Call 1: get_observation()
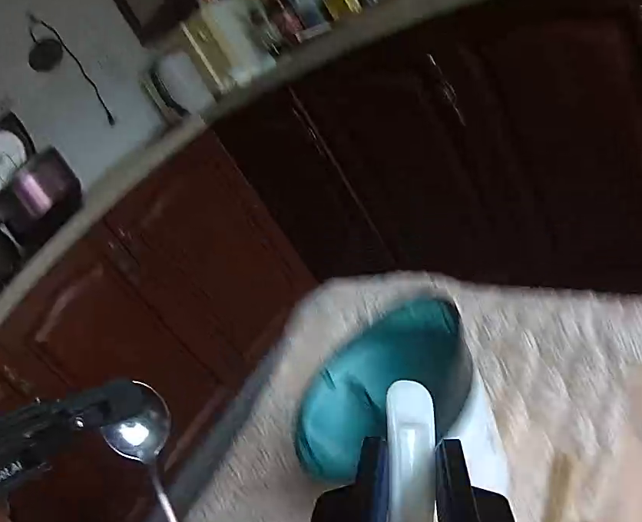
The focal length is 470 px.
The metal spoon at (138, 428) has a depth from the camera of 223 mm.
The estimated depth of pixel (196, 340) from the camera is 1307 mm.
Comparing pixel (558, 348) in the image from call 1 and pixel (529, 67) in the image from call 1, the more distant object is pixel (529, 67) in the image from call 1.
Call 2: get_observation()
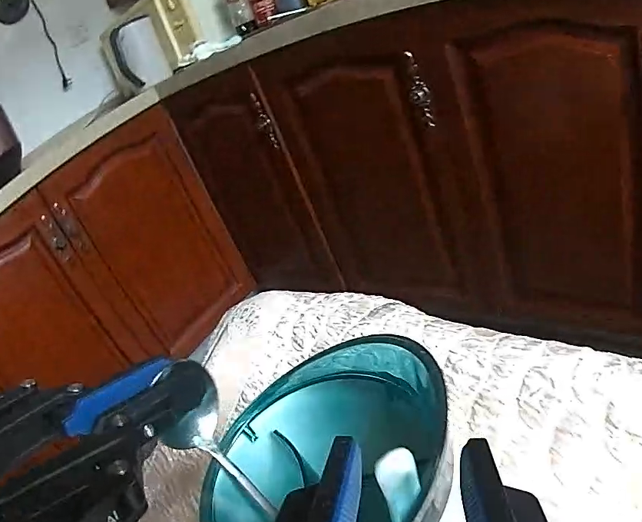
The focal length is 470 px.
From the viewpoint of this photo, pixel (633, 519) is 173 mm away.
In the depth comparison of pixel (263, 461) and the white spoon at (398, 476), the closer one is the white spoon at (398, 476).
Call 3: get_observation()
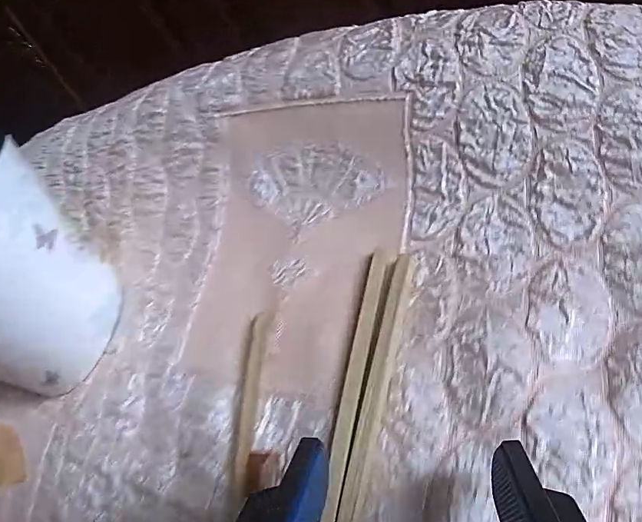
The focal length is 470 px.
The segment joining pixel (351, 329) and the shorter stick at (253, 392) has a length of 45 mm.
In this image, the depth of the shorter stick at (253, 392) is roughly 176 mm.
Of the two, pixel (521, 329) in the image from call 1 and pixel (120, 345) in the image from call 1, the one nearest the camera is pixel (521, 329) in the image from call 1.
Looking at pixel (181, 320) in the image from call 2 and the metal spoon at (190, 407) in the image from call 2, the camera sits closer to the metal spoon at (190, 407) in the image from call 2.
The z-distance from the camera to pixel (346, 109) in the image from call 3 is 204 mm.
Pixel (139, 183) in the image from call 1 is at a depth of 1201 mm.
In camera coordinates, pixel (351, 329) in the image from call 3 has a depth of 174 mm.
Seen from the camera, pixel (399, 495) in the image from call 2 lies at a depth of 129 mm.
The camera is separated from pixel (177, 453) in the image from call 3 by 175 mm.
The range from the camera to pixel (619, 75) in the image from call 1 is 586 mm.
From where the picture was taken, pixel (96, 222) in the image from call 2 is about 1105 mm away.
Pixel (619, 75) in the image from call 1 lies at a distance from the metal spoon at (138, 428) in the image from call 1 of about 759 mm.
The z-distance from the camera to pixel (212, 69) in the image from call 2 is 1014 mm.
